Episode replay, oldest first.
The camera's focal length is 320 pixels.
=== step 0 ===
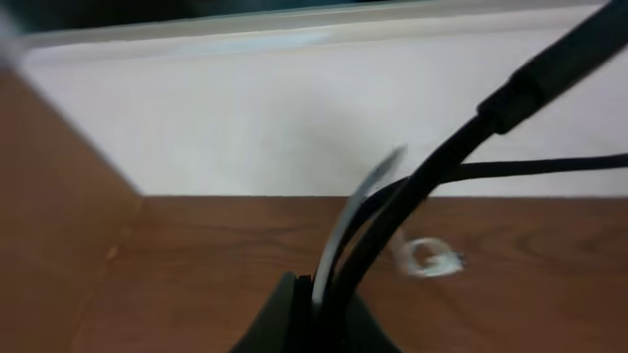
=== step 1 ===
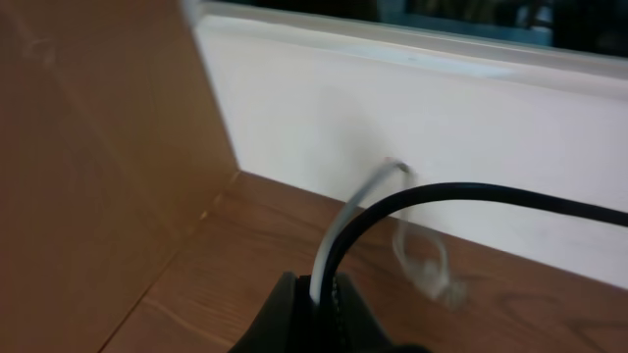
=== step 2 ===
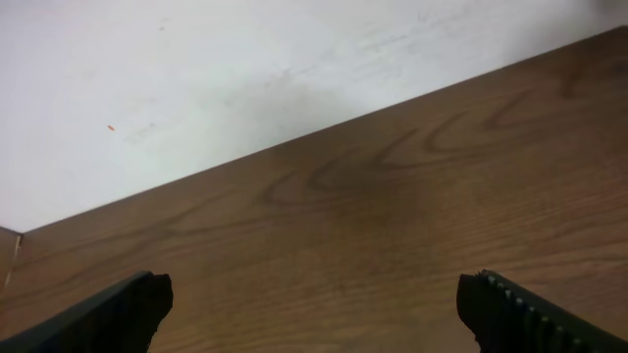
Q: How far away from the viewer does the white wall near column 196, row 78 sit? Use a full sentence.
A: Relative to the camera, the white wall near column 196, row 78 sits at a depth of 17.5in.
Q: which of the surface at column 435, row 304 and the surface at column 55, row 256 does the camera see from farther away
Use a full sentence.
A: Comparing the surface at column 55, row 256 and the surface at column 435, row 304, the more distant object is the surface at column 55, row 256.
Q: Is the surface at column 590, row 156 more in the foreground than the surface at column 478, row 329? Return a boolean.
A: false
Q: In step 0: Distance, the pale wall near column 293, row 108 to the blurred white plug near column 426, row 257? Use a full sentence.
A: A string stretched from the pale wall near column 293, row 108 to the blurred white plug near column 426, row 257 would measure 14.2in.
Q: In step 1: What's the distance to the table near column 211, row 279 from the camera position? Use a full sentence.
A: By my estimate, the table near column 211, row 279 is 24.3in from the camera.
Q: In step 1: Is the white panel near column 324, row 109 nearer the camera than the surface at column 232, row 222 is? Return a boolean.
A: true
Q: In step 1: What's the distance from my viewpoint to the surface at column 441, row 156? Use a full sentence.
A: By my estimate, the surface at column 441, row 156 is 20.5in from the camera.
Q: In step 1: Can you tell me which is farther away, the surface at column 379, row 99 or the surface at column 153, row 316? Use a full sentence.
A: Looking at the surface at column 379, row 99 and the surface at column 153, row 316, the one further back is the surface at column 153, row 316.
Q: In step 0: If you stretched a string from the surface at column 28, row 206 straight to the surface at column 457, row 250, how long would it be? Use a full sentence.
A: The distance from the surface at column 28, row 206 to the surface at column 457, row 250 is 28.9in.
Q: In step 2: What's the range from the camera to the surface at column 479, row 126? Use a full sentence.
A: The camera depth at the surface at column 479, row 126 is 20.7in.
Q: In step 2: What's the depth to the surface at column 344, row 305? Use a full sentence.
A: In camera coordinates, the surface at column 344, row 305 has a depth of 17.4in.
